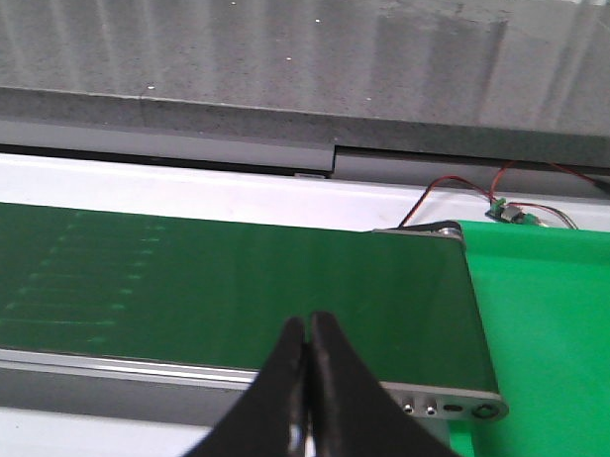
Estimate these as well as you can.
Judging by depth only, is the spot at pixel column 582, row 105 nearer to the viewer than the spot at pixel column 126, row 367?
no
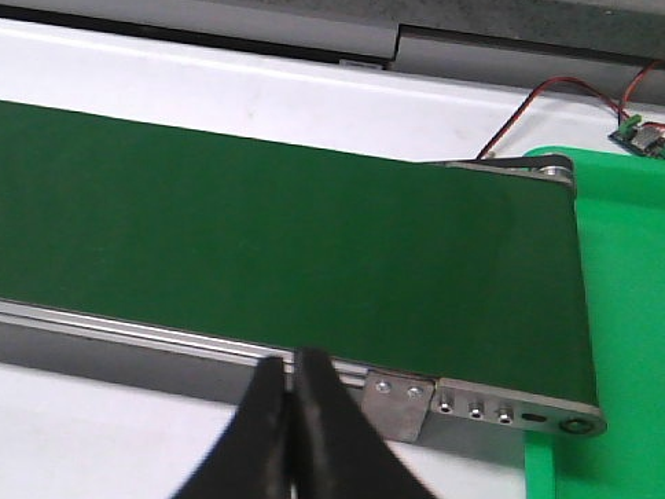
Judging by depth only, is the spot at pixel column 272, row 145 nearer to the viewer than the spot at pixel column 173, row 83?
yes
